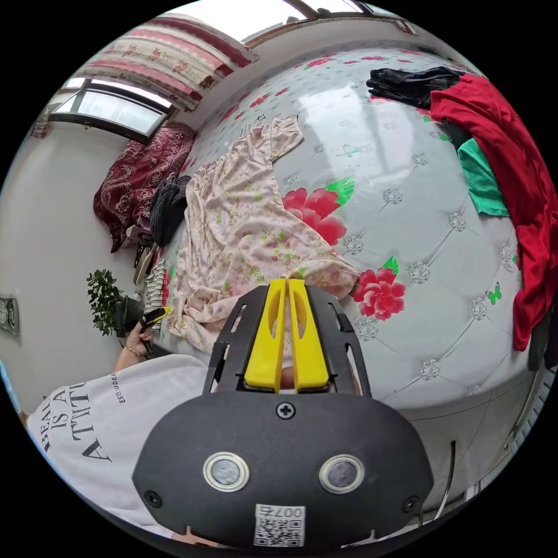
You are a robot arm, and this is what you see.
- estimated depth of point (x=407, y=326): 17.2 cm
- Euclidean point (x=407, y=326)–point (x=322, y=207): 23.5 cm
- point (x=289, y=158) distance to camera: 33.6 cm
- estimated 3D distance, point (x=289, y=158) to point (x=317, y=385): 45.3 cm
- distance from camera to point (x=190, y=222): 54.2 cm
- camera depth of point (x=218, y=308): 35.3 cm
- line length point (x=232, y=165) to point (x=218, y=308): 51.0 cm
